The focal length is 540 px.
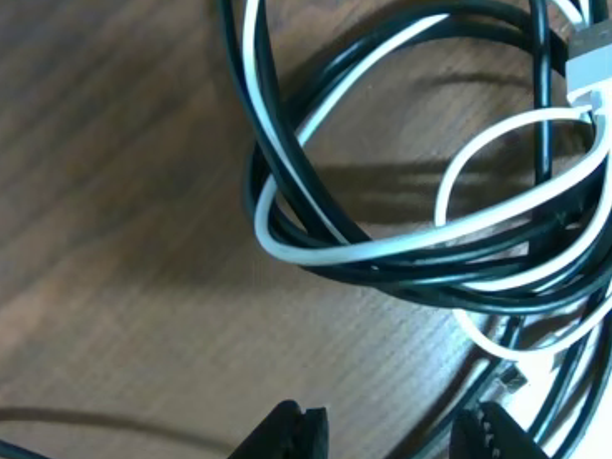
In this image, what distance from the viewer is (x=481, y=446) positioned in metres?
0.077

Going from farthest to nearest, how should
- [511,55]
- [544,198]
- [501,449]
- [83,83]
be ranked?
1. [83,83]
2. [511,55]
3. [544,198]
4. [501,449]

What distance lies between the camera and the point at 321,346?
0.179 metres

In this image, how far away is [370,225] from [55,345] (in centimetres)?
11.3

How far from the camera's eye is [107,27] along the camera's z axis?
18.3 centimetres

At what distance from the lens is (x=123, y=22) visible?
182mm

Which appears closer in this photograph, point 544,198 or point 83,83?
point 544,198

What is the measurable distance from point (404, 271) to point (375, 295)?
0.164 ft

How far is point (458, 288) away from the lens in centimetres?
12.9

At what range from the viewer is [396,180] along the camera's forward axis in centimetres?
17.2

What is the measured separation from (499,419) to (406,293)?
5.5 cm

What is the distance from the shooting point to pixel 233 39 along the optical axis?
0.574 feet

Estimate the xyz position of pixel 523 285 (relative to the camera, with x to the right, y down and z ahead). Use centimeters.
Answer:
(5.5, 1.4, 12.9)

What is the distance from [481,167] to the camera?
6.59 inches

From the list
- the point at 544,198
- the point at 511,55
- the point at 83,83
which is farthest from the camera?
the point at 83,83

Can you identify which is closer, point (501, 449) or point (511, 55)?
point (501, 449)

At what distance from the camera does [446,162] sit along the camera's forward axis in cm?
16.9

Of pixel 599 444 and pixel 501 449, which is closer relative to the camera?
pixel 501 449

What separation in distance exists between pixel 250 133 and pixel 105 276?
2.65 inches

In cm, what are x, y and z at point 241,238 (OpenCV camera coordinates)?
(-2.0, 0.3, 18.1)

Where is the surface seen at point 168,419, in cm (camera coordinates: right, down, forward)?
(-4.5, 6.4, 18.9)

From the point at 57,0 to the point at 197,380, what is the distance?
0.425 feet

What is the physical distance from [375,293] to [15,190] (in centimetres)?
12.2
